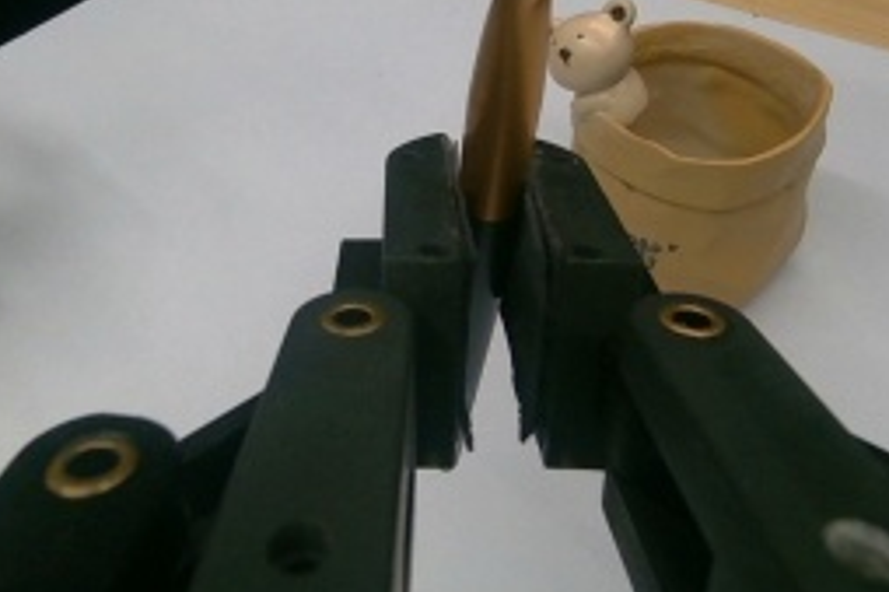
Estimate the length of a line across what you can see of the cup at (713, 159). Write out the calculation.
True size ~ 7.2 cm
Endpoints: (571, 126), (805, 182)
Size in the image = sqrt((805 - 571)**2 + (182 - 126)**2) = 241 px
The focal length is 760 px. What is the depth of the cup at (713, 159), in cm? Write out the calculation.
Depth = focal length * true size / size in the image = 760 * 7.2 / 241 = 22.7 cm
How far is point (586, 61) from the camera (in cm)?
23.1
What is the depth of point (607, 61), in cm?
23.1
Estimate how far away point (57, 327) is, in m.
0.32
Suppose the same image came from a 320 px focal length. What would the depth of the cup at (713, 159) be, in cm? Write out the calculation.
Depth = focal length * true size / size in the image = 320 * 7.2 / 241 = 9.6 cm
